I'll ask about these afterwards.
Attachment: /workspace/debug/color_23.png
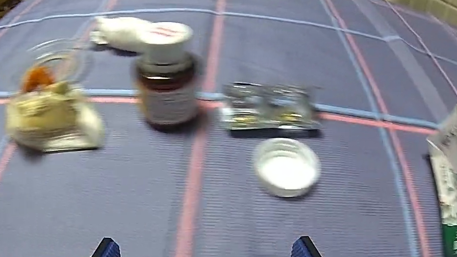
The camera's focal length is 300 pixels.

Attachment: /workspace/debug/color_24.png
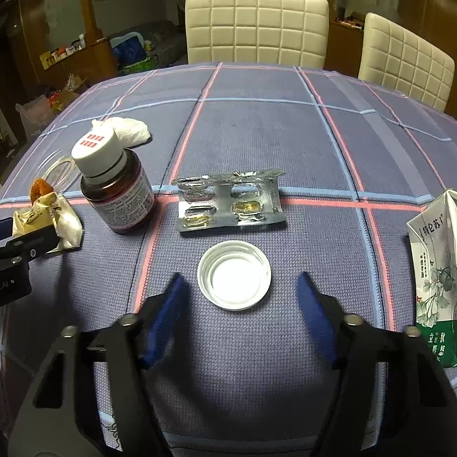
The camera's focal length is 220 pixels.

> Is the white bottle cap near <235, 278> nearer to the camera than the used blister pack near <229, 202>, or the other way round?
the white bottle cap
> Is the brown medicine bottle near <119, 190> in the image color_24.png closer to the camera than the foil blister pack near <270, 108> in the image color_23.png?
yes
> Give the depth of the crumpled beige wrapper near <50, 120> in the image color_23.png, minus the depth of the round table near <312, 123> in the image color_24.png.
-1.2 in
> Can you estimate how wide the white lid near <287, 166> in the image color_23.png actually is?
1.8 in
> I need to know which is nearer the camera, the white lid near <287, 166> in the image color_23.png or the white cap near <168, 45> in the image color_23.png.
the white cap
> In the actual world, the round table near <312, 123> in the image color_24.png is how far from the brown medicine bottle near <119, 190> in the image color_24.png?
8.2 in
